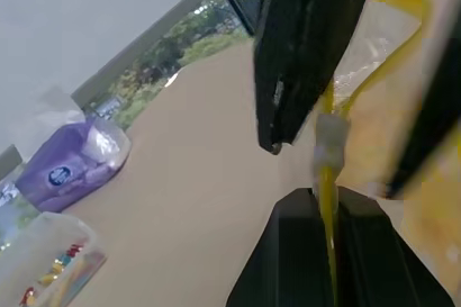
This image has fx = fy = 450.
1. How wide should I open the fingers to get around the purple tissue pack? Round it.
8 centimetres
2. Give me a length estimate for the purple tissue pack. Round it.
14 centimetres
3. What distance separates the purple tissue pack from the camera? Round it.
54 centimetres
